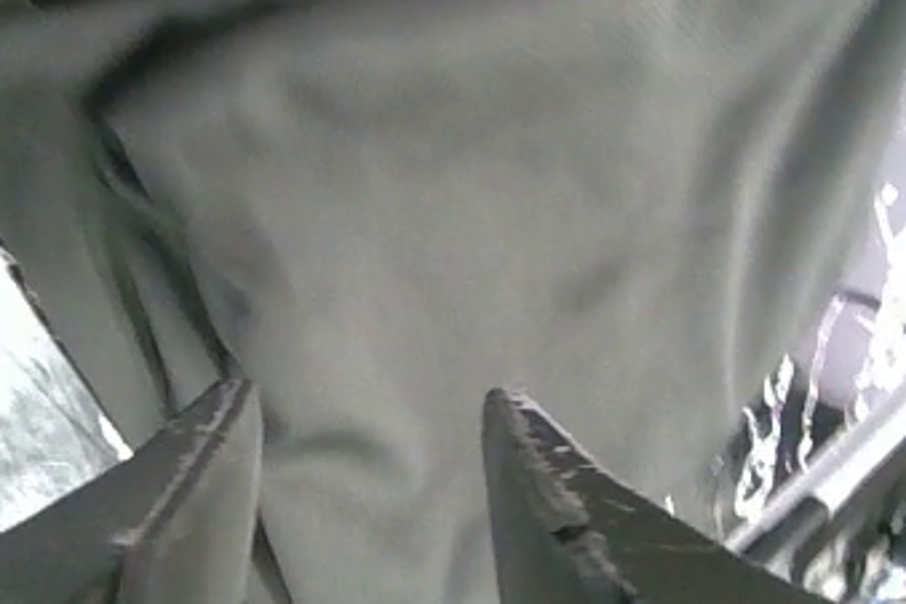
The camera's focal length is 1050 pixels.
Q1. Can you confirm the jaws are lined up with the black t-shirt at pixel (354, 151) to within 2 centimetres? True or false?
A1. true

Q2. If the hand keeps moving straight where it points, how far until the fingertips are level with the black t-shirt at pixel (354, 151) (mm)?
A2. It's 48 millimetres.

